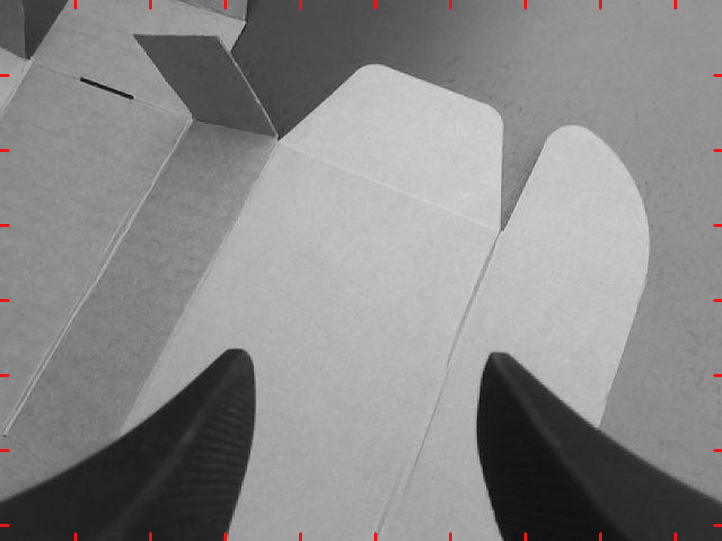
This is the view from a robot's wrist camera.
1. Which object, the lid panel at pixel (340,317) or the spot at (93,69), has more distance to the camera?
the spot at (93,69)
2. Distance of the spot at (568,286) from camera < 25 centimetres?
no
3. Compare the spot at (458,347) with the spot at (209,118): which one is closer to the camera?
the spot at (458,347)
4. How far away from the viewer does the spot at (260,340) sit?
40.7 centimetres
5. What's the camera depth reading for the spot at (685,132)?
41.4 centimetres
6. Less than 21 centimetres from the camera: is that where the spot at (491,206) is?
no
